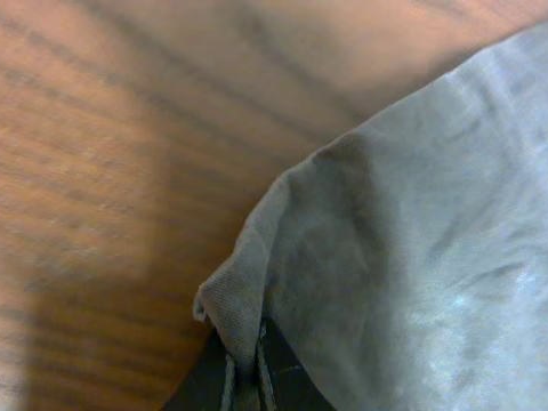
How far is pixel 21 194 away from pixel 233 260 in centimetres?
5.9

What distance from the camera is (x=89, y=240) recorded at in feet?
0.312

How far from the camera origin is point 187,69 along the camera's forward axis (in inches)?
4.54

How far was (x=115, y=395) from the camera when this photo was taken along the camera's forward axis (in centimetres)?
8.9

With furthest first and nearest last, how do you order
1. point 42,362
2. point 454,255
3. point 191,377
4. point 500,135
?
point 500,135, point 454,255, point 42,362, point 191,377

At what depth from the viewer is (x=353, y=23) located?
14.3cm

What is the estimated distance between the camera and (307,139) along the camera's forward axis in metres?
0.125

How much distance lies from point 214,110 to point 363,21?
0.074 m

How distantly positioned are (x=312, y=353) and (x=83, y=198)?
78 mm

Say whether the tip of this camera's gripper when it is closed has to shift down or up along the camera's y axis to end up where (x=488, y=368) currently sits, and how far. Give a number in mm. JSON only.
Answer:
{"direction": "down", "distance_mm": 21}

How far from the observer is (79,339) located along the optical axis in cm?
8.9

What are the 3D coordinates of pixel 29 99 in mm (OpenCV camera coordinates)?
(-68, -29, 97)

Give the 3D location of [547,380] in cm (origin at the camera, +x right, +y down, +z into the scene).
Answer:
(9.7, 6.2, 13.8)

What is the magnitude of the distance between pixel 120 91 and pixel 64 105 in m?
0.016

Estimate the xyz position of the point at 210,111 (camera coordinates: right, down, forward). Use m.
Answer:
(-0.020, -0.029, 0.115)

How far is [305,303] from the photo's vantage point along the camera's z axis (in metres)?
0.112

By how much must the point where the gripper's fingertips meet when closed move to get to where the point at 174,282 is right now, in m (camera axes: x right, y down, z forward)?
(-0.019, -0.013, 0.005)

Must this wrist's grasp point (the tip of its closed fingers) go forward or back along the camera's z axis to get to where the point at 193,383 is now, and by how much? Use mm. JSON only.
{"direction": "back", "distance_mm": 34}

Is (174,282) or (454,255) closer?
(174,282)

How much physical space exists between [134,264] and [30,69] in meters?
0.062

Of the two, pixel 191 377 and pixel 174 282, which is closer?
pixel 191 377

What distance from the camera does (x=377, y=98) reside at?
0.456ft

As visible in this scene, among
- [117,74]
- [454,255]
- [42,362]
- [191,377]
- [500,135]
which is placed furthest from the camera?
[500,135]

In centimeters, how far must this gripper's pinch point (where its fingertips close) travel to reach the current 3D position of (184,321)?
1.7

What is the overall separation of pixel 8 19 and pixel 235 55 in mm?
67

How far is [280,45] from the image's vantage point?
0.129 metres

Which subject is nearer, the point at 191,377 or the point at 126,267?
the point at 191,377
